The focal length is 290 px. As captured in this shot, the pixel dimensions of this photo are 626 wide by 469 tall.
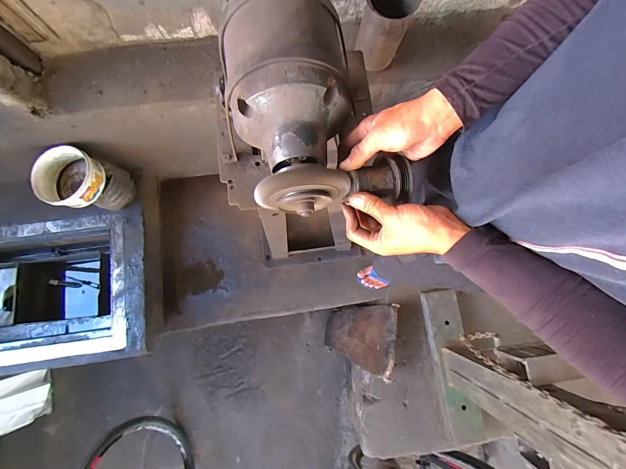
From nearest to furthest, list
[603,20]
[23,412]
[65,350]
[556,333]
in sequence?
[603,20] < [556,333] < [65,350] < [23,412]

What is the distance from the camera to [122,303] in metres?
1.15

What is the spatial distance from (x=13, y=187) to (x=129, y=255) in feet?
2.12

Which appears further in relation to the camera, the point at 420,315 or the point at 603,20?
the point at 420,315

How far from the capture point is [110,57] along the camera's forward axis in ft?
2.82

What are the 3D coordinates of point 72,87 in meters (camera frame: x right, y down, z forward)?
(-0.721, -0.441, 0.865)

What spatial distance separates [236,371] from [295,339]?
0.48 metres

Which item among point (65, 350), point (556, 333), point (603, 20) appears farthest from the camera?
point (65, 350)

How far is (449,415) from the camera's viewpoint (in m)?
1.17

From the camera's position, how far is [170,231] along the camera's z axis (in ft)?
4.33

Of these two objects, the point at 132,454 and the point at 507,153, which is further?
the point at 132,454

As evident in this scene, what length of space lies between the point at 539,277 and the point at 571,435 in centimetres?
55.8

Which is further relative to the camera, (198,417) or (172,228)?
(198,417)

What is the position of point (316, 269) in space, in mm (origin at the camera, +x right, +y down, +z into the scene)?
(14, 158, 1302)

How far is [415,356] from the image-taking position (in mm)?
1237

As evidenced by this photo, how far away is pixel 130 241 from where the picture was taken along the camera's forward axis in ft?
3.87

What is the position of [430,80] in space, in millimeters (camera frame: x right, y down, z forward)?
(374, -492, 916)

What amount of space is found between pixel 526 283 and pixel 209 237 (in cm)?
127.4

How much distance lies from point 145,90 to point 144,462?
231.8cm

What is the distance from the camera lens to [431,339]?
120.4 cm

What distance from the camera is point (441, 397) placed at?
1188 mm

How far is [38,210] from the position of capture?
4.127 ft

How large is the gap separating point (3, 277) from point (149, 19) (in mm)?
1452
